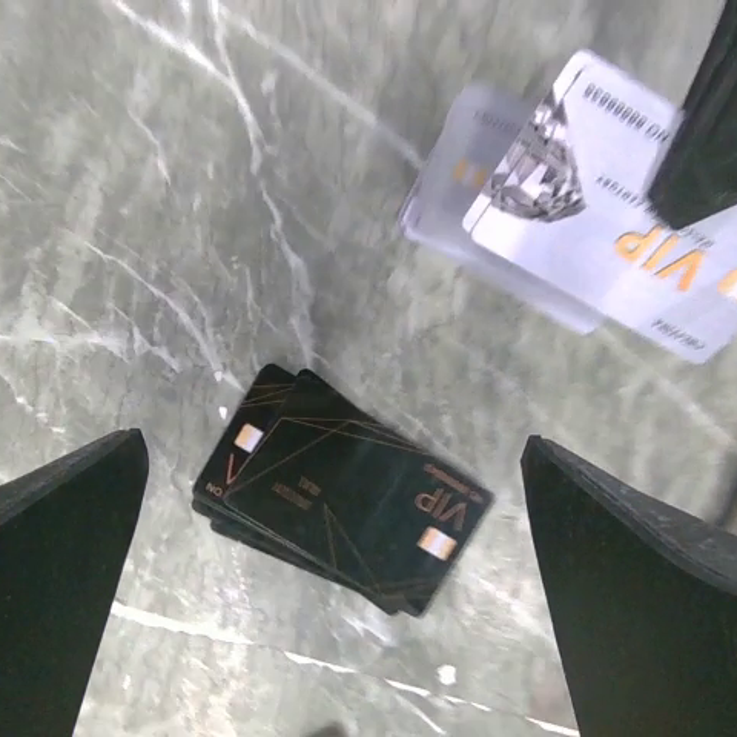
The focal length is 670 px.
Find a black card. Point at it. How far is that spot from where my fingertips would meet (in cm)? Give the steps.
Where the fingertips would meet: at (331, 450), depth ≈ 14.9 cm
Black card: at (367, 505), depth ≈ 24.1 cm
Forward = object depth - fingertip depth = 24.1 - 14.9 = 9.2 cm
Right of the fingertips ≈ 0.9 cm
Down from the fingertips ≈ 3.1 cm
Distance = √(forward² + right² + down²) = √(9.2² + 0.9² + 3.1²) = 9.7 cm
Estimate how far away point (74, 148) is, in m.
0.235
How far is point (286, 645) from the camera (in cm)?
24.5
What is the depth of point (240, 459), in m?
0.236
